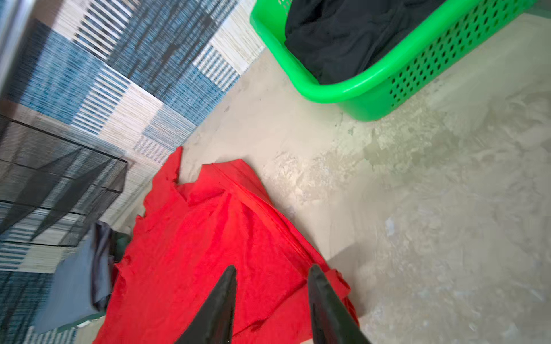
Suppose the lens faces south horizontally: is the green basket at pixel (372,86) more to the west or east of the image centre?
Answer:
West.
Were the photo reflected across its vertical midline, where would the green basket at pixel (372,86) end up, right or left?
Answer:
Left.
